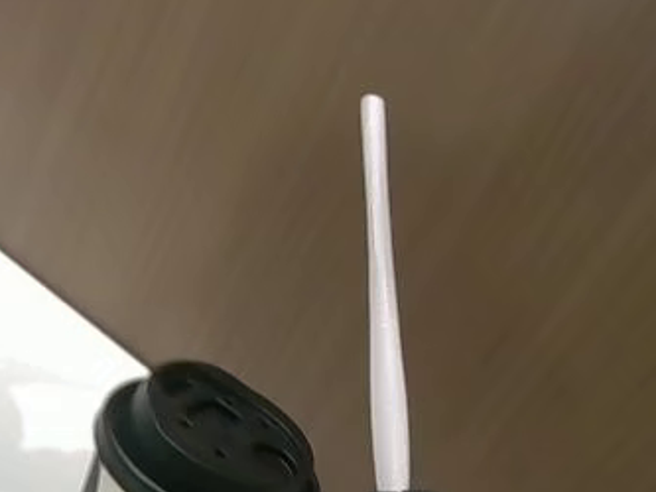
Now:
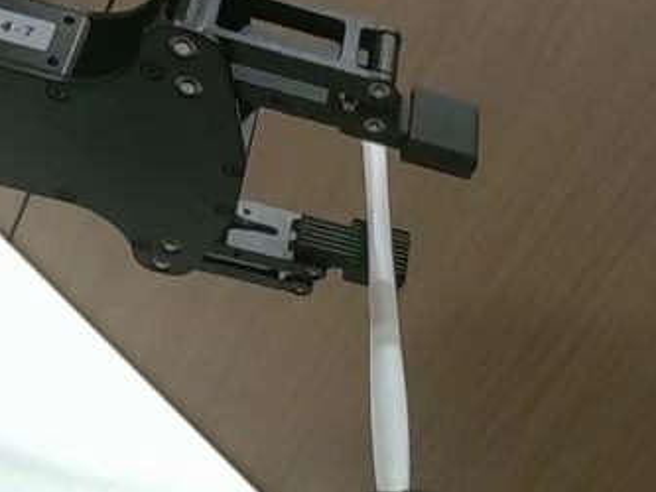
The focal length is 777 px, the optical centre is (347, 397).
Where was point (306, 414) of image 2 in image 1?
[147, 249]
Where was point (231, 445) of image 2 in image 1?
[75, 290]
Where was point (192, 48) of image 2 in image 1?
out of view
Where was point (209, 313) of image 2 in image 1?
[36, 152]
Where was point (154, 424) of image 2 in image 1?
out of view
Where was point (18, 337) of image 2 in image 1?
out of view
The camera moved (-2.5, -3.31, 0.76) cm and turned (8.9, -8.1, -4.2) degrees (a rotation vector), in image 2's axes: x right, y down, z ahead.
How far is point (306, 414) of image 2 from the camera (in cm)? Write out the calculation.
Match in image 1: (147, 249)
Lens distortion: small
Without the rotation = (147, 249) rotated by (-8.9, 8.1, 4.2) degrees = (270, 364)
Parallax in y = 364 - 414 = -50 px
Pixels from centre = 364 - 397 = -33 px
Depth = (focal length * move down - pixels from centre * move ahead) / parallax = (777 * (-3.31) - (-33) * 0.76) / (-50) = (-2571.87 - (-25.08)) / (-50) = -2546.79 / (-50) = 50.9 cm
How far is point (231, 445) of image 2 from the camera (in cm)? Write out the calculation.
Match in image 1: (75, 290)
Lens distortion: small
Without the rotation = (75, 290) rotated by (-8.9, 8.1, 4.2) degrees = (199, 398)
Parallax in y = 398 - 445 = -47 px
Pixels from centre = 398 - 397 = 1 px
Depth = (focal length * move down - pixels from centre * move ahead) / parallax = (777 * (-3.31) - 1 * 0.76) / (-47) = (-2571.87 - 0.76) / (-47) = -2572.63 / (-47) = 54.7 cm
